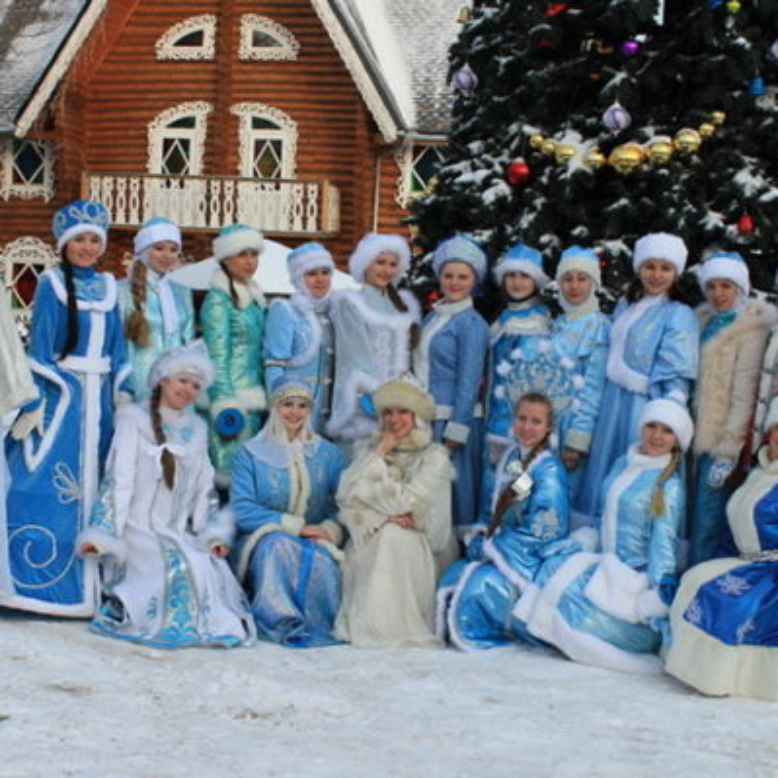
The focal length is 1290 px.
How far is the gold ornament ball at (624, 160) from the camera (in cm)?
682.8
